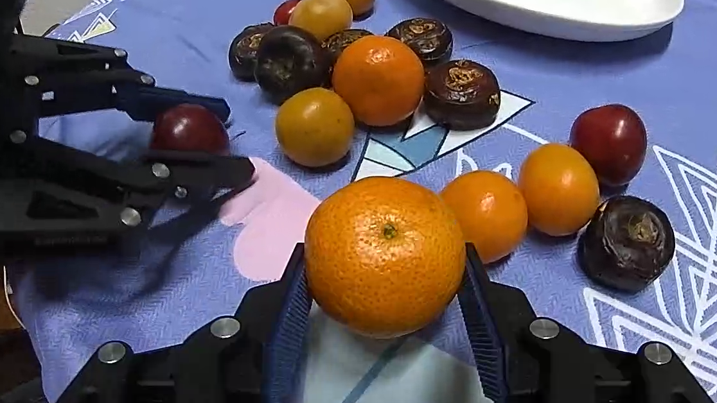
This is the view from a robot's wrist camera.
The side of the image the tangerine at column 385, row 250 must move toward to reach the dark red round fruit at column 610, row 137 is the right.
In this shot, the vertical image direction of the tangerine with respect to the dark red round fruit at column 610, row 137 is down.
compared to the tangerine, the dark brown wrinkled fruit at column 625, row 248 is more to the right in this shot.
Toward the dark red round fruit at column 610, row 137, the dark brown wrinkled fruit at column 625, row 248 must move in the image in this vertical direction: up.
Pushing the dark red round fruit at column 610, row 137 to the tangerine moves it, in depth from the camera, closer
